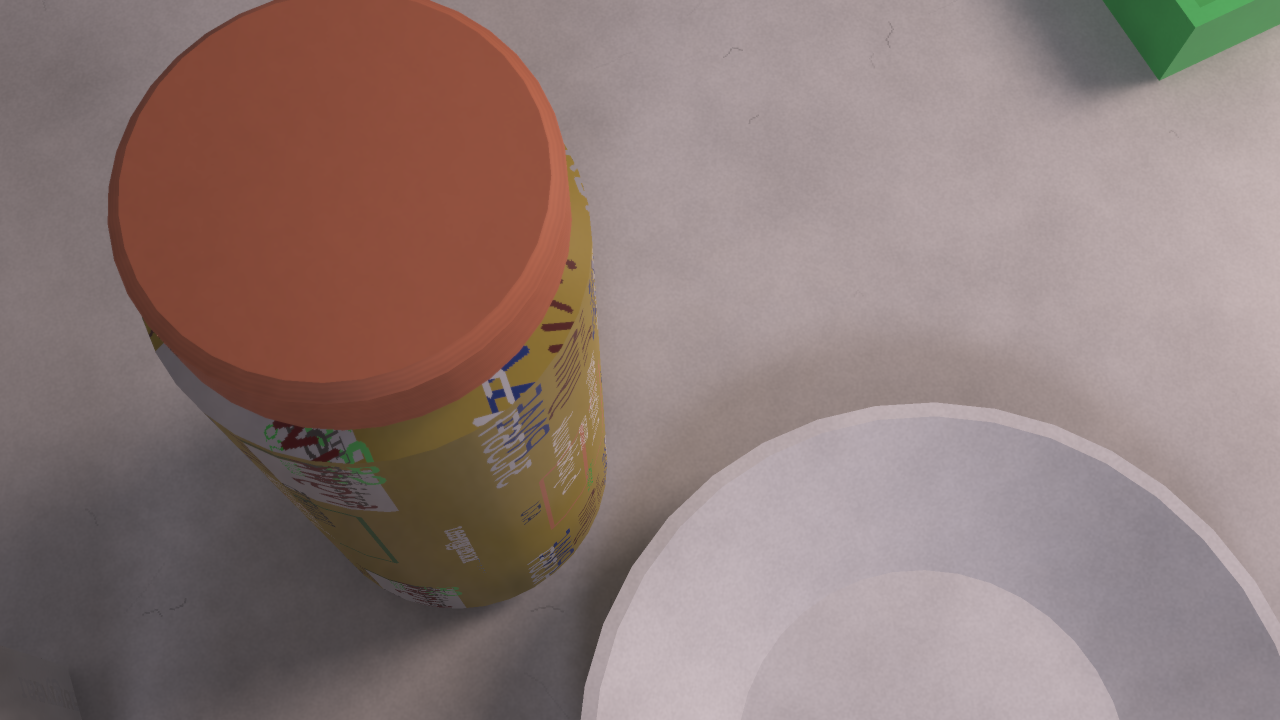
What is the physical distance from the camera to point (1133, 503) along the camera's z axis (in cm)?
28.8

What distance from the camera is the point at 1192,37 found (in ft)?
1.067

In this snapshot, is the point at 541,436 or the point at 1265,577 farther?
the point at 1265,577

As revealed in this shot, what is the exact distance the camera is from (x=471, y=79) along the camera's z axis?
179mm

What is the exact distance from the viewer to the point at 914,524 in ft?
0.976

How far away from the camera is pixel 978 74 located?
34.3cm

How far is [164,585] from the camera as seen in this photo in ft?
0.990

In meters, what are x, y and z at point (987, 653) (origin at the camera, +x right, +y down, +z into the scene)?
(0.072, 0.061, 0.294)

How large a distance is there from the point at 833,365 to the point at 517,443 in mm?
132

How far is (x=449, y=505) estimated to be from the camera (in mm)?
212

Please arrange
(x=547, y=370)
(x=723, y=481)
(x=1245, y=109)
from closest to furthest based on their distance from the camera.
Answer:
(x=547, y=370)
(x=723, y=481)
(x=1245, y=109)

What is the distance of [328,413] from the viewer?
0.171m

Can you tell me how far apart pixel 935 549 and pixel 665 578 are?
5.9 centimetres

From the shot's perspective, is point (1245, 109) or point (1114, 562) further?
point (1245, 109)

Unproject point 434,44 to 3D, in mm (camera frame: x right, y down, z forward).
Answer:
(-26, -40, 181)

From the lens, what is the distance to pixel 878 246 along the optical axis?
0.328 m

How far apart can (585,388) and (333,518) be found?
44 mm

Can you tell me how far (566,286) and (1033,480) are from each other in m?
0.142

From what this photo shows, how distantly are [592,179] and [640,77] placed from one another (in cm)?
2.9

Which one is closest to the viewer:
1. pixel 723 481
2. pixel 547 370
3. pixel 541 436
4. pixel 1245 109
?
pixel 547 370

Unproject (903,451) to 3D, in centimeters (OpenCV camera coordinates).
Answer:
(5.5, 1.9, 29.4)

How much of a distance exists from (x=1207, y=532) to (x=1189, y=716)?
0.037m
